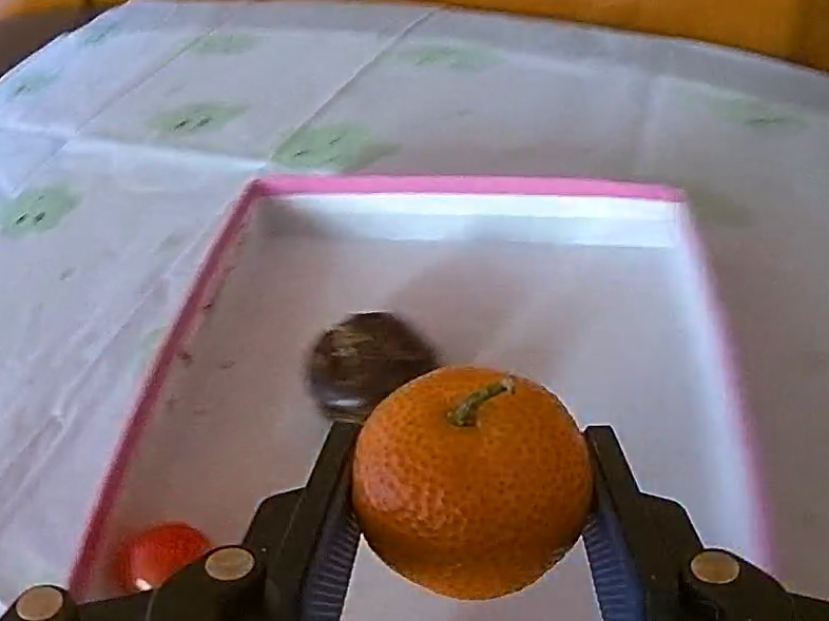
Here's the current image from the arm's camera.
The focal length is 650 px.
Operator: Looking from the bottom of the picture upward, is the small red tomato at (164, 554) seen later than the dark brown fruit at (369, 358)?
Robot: no
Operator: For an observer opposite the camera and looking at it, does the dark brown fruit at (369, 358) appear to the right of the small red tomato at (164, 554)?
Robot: no
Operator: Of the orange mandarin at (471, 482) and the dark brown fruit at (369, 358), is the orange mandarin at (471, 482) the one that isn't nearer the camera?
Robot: no
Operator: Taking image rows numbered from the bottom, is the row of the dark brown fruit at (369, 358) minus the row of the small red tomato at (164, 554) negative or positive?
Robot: positive
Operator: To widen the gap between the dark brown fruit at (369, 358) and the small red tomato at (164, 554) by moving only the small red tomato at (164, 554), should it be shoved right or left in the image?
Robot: left
